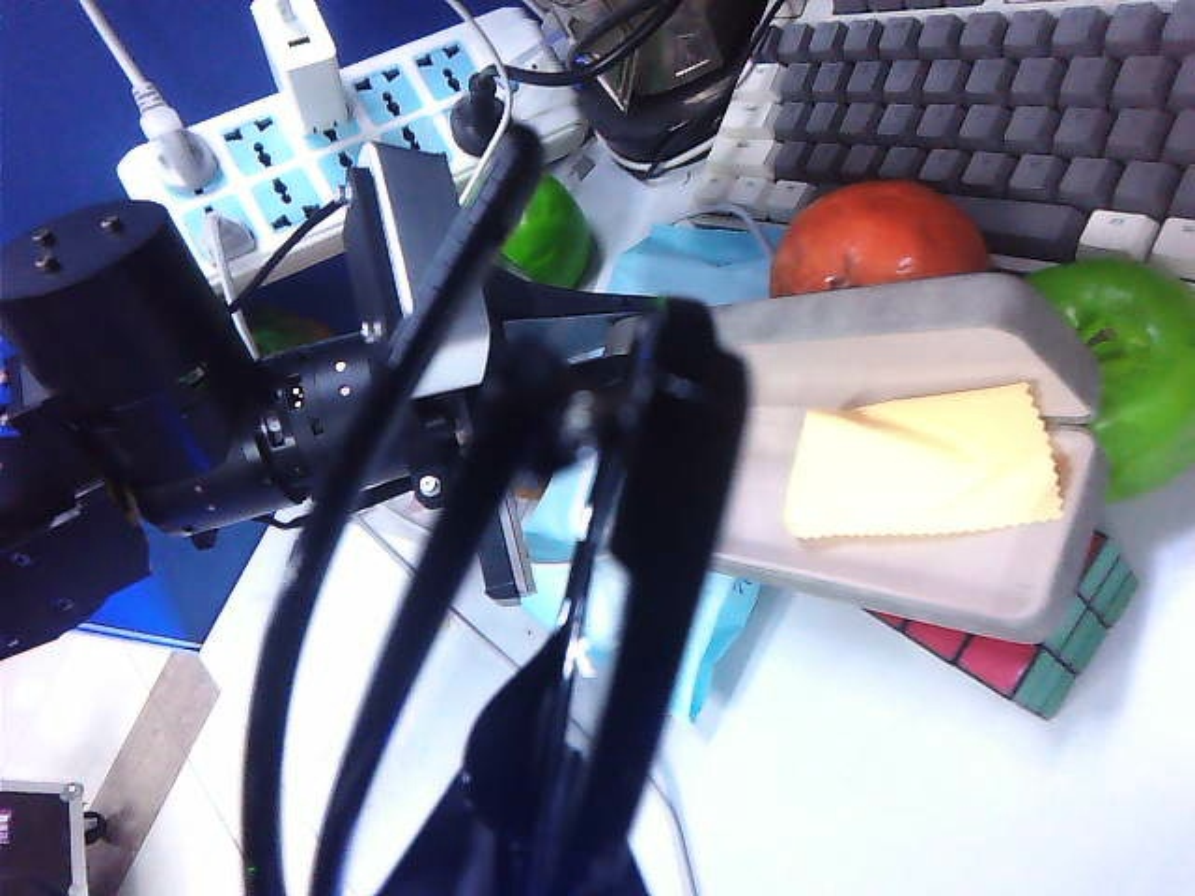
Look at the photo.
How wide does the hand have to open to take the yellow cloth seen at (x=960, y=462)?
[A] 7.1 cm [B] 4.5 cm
[B] 4.5 cm
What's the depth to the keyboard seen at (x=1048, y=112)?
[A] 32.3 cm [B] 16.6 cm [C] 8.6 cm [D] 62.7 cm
[A] 32.3 cm
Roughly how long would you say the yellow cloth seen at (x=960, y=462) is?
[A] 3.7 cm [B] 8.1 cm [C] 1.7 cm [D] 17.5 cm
[B] 8.1 cm
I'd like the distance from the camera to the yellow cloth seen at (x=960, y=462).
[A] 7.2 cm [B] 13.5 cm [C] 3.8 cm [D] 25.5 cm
[D] 25.5 cm
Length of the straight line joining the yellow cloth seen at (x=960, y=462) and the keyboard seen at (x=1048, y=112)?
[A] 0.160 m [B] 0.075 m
[A] 0.160 m
